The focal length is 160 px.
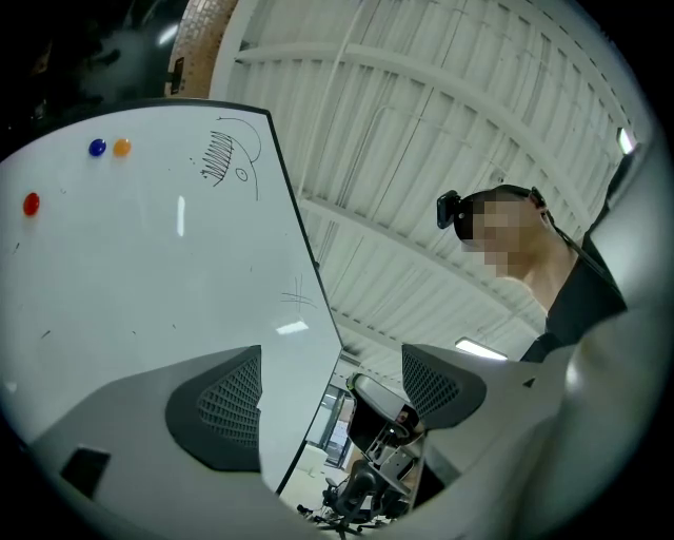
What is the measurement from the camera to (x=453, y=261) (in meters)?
1.493

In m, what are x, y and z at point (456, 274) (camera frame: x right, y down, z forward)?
(1.274, 0.071, 1.451)

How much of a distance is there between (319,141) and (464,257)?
1884 mm

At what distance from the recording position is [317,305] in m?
0.650

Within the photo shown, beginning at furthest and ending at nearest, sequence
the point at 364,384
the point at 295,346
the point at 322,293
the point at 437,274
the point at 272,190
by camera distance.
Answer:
the point at 437,274, the point at 322,293, the point at 295,346, the point at 272,190, the point at 364,384

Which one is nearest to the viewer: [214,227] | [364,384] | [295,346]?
[364,384]

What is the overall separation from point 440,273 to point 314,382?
1544mm

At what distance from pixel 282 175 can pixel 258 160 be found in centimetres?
9.9

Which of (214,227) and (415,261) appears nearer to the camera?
(214,227)

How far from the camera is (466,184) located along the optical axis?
1072 mm

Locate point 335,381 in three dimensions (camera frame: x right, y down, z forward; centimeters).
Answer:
(-2.3, 336.8, 414.7)

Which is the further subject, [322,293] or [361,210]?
[361,210]

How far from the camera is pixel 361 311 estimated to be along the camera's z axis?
2.466m

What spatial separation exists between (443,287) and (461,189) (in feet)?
3.683

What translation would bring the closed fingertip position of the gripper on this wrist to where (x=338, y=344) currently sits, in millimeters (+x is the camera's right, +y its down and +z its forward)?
(6, 388, 757)

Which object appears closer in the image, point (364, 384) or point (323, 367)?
point (364, 384)

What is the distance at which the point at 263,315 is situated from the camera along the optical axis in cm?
39.2

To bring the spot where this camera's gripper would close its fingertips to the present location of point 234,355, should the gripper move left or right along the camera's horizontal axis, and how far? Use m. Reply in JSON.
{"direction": "left", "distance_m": 0.056}

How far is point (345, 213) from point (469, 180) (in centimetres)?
120.0

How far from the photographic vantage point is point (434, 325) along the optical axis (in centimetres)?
209.3

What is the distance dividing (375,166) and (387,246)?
2.525 ft

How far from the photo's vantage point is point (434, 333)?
2.194m

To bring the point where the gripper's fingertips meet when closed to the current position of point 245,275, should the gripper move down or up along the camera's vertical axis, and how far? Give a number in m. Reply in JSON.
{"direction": "up", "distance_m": 0.035}

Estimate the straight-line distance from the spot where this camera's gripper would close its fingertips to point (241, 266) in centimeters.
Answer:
32.3

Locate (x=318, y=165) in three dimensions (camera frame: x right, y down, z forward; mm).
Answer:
(-175, -1027, 1418)

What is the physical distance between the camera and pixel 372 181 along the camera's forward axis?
136.8 cm

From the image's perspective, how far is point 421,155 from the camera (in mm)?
1094
